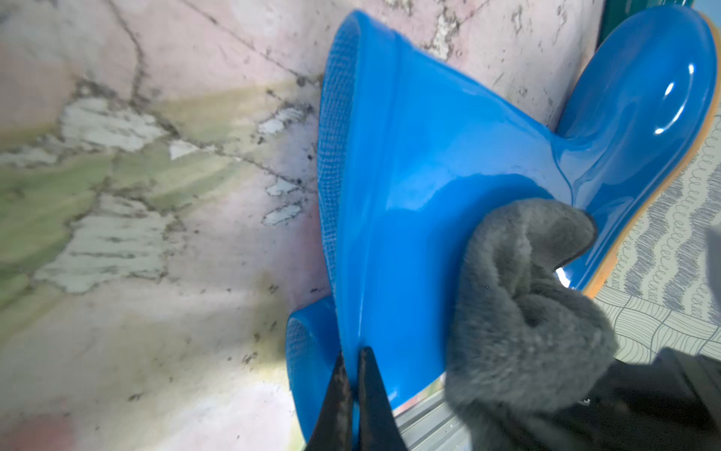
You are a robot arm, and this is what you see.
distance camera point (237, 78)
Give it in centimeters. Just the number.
7.8

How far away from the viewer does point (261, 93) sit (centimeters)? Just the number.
8.3

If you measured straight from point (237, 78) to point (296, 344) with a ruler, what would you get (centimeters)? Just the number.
9.5

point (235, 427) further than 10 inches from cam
No.

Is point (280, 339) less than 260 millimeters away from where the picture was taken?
Yes.

